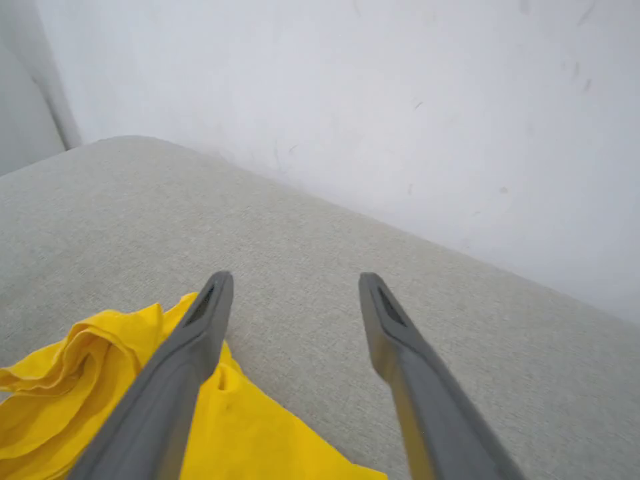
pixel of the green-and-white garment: Not visible
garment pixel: <73, 393>
